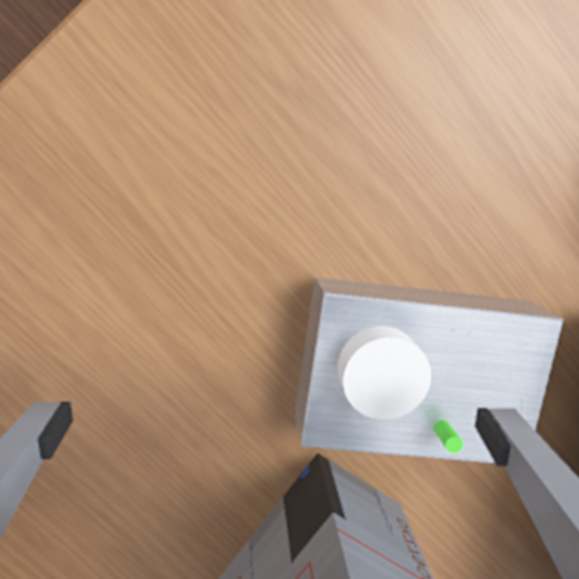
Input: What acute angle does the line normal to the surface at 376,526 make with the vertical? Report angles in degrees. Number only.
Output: 90
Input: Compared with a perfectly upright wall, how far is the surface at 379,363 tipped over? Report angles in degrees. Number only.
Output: 90
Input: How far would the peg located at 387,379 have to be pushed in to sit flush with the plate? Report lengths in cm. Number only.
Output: 1.0
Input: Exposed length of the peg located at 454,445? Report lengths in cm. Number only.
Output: 1.0
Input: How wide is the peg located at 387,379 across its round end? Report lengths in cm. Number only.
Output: 2.5
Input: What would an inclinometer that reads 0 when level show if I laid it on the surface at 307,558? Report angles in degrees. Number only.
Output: 90
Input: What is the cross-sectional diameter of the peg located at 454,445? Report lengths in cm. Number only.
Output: 0.5
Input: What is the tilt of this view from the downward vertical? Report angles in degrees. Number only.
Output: 16
